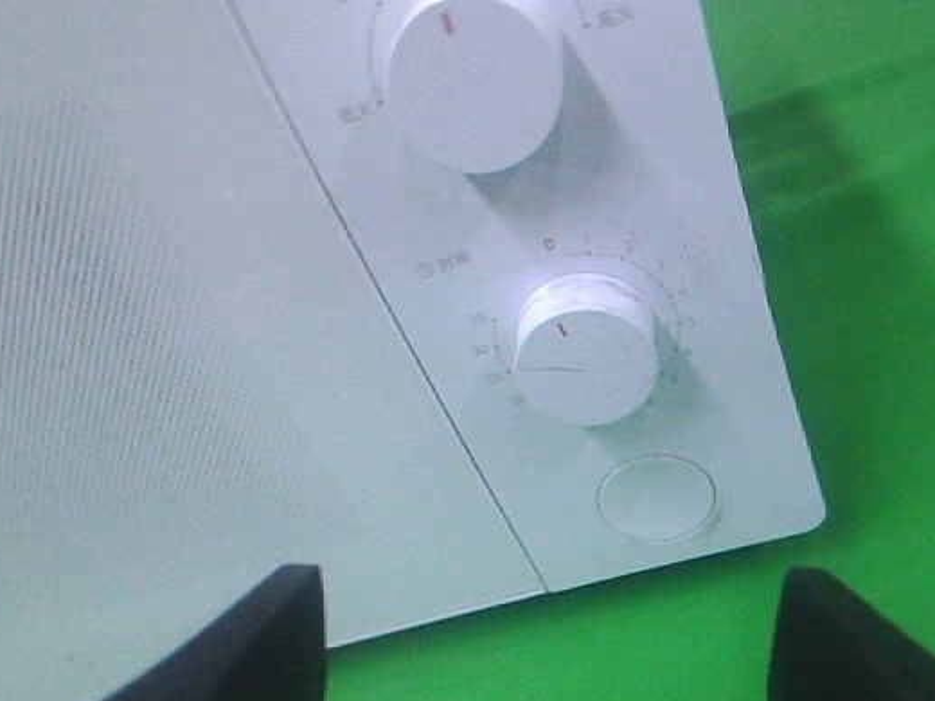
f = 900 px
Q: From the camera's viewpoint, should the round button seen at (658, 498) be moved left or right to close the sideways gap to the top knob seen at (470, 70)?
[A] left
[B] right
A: [A]
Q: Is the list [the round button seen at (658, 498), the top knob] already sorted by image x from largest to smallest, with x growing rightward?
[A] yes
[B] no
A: [A]
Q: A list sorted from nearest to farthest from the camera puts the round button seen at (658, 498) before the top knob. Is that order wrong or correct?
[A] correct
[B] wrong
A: [B]
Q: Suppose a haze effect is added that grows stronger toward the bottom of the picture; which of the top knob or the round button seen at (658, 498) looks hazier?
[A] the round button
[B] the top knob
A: [A]
